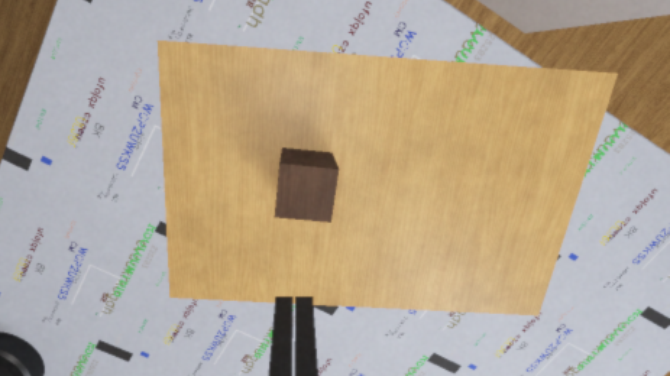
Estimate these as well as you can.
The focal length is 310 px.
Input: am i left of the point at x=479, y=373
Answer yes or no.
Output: yes
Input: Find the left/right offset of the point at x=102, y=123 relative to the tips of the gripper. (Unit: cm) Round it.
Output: It's 17 cm left.
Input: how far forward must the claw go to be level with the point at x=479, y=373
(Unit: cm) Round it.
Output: That'd be 17 cm.
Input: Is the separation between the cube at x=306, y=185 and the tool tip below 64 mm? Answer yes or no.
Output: no
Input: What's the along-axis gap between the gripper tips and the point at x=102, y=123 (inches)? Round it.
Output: Looks like 7 in.
